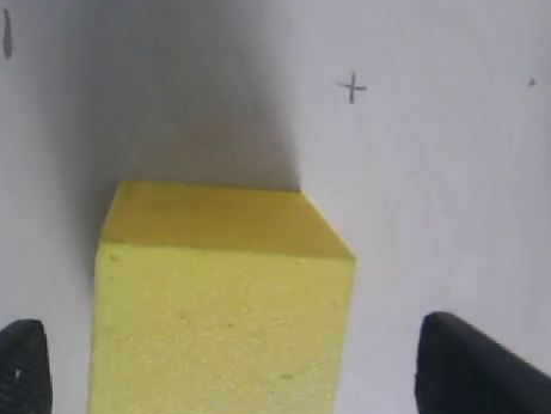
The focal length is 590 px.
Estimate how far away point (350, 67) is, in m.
0.187
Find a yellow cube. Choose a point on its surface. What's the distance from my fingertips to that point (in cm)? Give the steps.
Where the fingertips would meet: at (234, 361), depth: about 12.0 cm
Yellow cube: at (224, 284), depth: about 13.5 cm
Forward = object depth - fingertip depth = 13.5 - 12.0 = 1.5 cm
Right of the fingertips: about -0.2 cm
Down from the fingertips: about -1.3 cm
Straight-line distance = sqrt(forward^2 + right^2 + down^2) = sqrt(1.5^2 + (-0.2)^2 + (-1.3)^2) = 2.0 cm
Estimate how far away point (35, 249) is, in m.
0.192
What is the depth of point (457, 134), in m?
0.197
